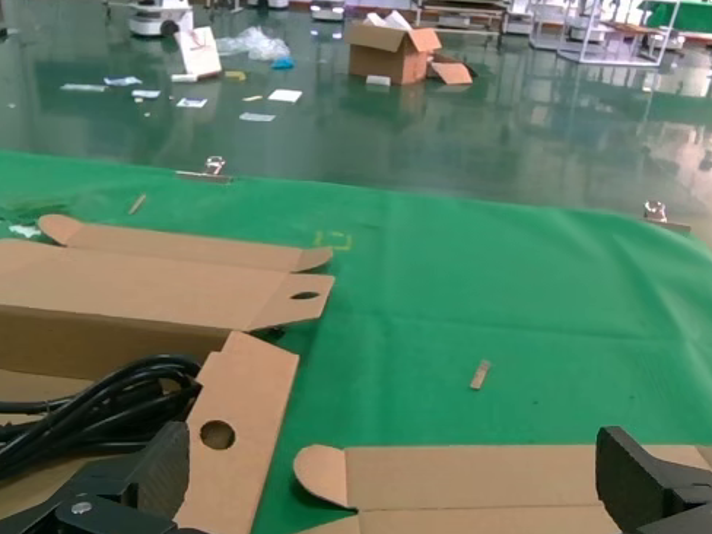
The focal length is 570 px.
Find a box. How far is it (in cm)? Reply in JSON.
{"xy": [393, 53], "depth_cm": 401.2}
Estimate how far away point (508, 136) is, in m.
3.309
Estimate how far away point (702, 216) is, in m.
2.493
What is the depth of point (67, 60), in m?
3.976
